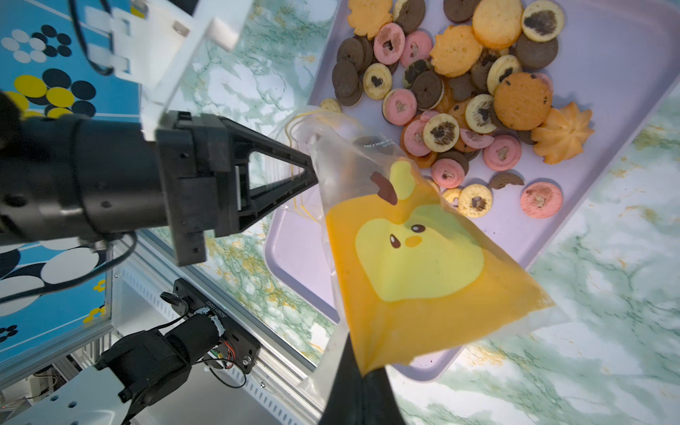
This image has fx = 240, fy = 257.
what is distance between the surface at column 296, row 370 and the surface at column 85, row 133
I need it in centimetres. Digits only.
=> 38.0
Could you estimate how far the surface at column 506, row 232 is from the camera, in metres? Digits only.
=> 0.229
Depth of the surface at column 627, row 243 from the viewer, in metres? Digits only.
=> 0.202
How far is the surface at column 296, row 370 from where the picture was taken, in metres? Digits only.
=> 0.375
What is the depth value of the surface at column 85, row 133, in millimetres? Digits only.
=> 113
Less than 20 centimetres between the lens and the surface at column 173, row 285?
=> No.
